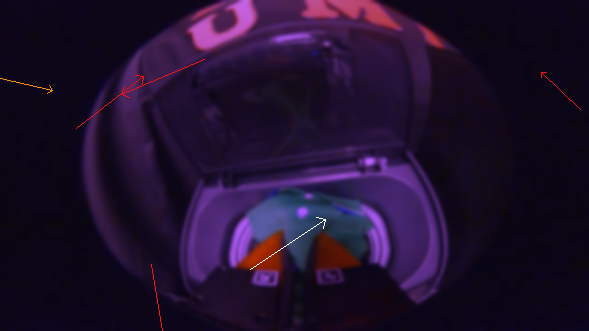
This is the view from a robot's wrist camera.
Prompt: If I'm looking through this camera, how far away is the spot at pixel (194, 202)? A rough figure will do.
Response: About 0.21 m

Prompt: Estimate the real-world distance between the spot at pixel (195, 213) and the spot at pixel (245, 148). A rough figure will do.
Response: About 0.16 m

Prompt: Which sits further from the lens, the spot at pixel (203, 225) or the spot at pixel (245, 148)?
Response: The spot at pixel (245, 148)

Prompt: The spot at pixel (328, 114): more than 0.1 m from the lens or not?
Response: Yes

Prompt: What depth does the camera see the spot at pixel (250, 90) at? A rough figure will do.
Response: About 0.17 m

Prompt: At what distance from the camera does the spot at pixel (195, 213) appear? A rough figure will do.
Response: About 0.20 m

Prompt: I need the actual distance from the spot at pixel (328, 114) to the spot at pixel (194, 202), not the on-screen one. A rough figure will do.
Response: About 0.29 m

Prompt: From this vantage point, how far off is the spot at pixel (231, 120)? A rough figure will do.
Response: About 0.21 m

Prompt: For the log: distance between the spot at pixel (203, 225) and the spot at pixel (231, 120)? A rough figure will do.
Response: About 0.20 m

